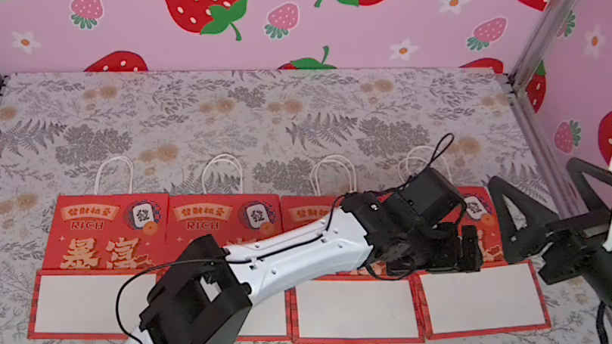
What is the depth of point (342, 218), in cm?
65.3
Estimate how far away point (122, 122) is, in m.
1.16
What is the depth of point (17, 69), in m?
1.25
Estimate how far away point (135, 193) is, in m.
1.05
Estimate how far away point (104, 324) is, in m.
0.88
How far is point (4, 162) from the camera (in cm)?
109.6
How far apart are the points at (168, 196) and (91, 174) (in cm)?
16.2
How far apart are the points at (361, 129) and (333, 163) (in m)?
0.12
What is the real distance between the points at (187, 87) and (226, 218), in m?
0.35
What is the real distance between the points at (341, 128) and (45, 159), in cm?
60.6
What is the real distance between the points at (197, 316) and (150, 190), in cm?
51.5
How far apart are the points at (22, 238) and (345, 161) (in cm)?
61.7
